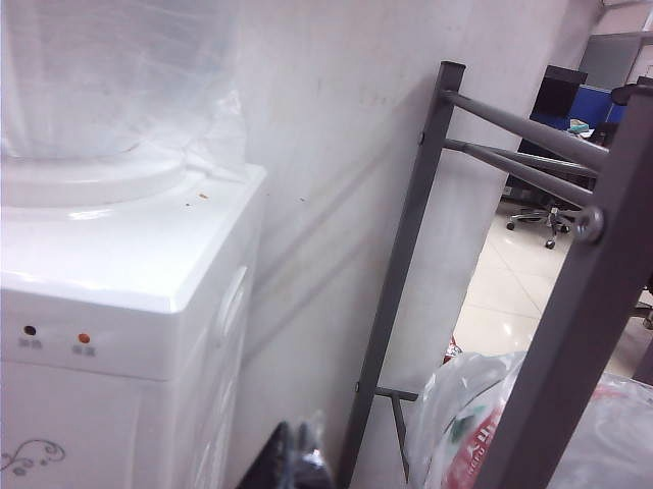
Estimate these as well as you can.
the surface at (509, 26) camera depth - 432 millimetres
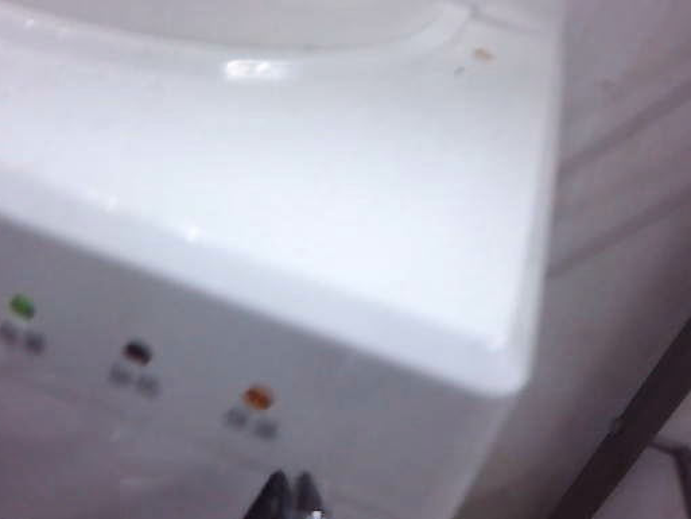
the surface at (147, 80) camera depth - 140 millimetres
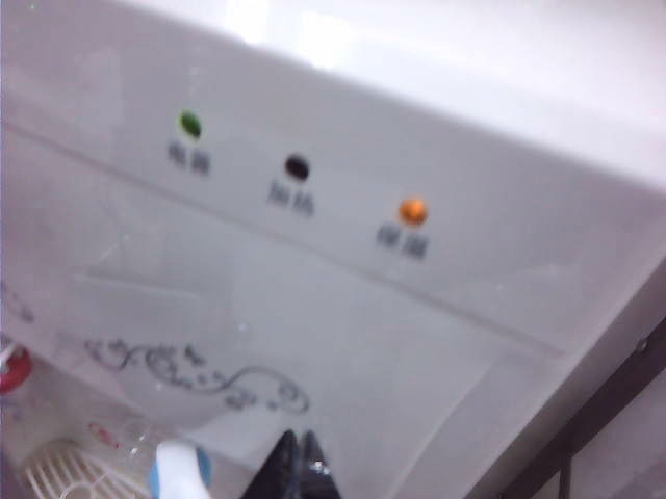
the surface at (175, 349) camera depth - 144 millimetres
